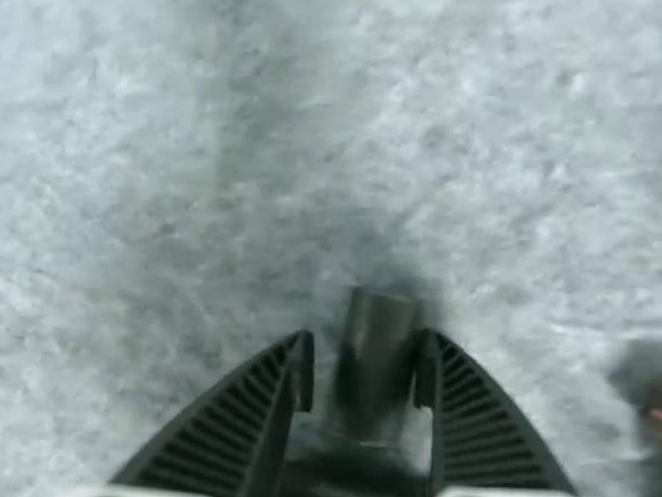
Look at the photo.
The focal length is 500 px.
Query: Estimate how far from the lens point column 398, row 296 is.
Result: 115 mm
Query: Looking at this photo, what's the depth of point column 73, row 401?
Result: 144 mm
Query: Need depth of point column 633, row 262 from the camera.
Result: 111 mm
